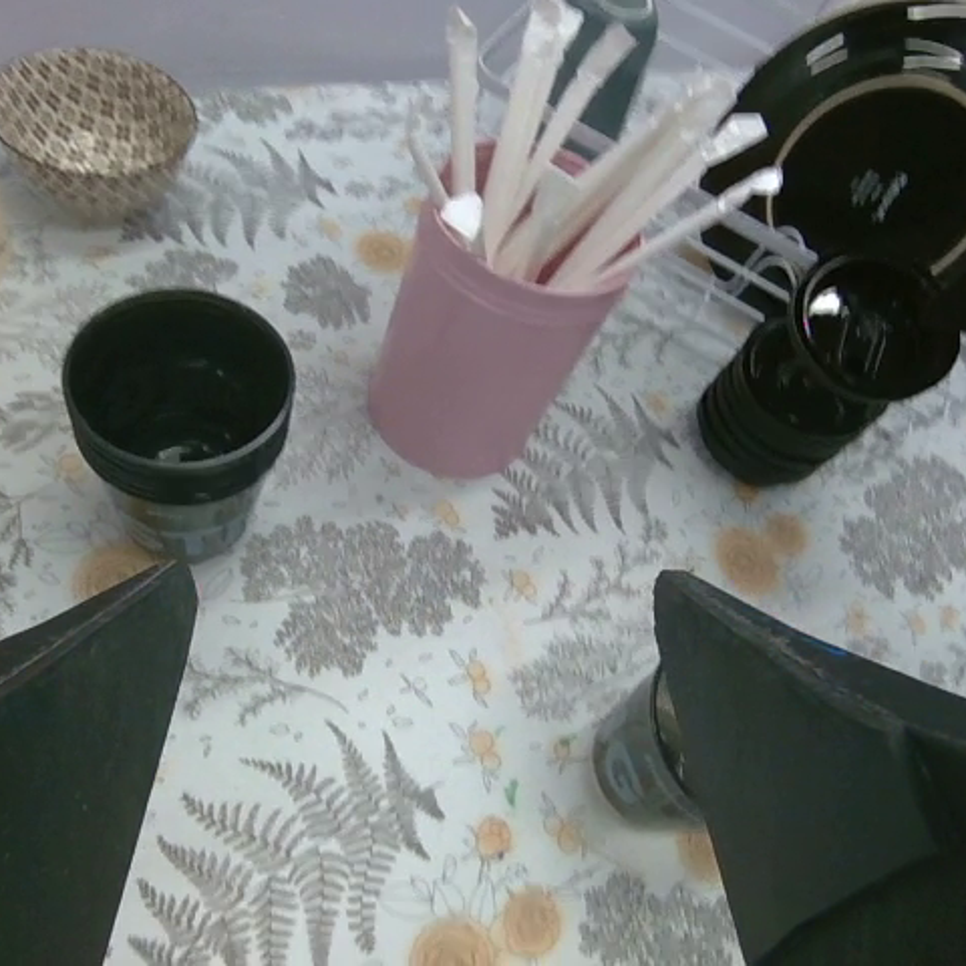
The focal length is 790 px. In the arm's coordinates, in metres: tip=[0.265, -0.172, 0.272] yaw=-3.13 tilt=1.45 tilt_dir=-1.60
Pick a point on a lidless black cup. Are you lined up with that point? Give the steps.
Lidless black cup: at (178, 377)
Spot straight below the gripper: (278, 817)
Gap right in the picture: about -0.073 m
Gap up in the picture: about 0.172 m
Picture right, in the arm's axes = (cos(yaw), sin(yaw)) = (cos(-3.13), sin(-3.13)) = (-1.000, -0.012)
Picture up, in the arm's axes = (-sin(yaw), cos(yaw)) = (0.012, -1.000)
Move = gap right * picture right + gap up * picture up = -0.073 * (-1.000, -0.012) + 0.172 * (0.012, -1.000) = (0.075, -0.171) m
Target = tip + move = (0.265, -0.172) + (0.075, -0.171) = (0.340, -0.343) m
Distance to move = sqrt(0.075^2 + (-0.171)^2) = 0.187 m
Lined up (within 0.02 m)? 0.187 >= 0.02, so no
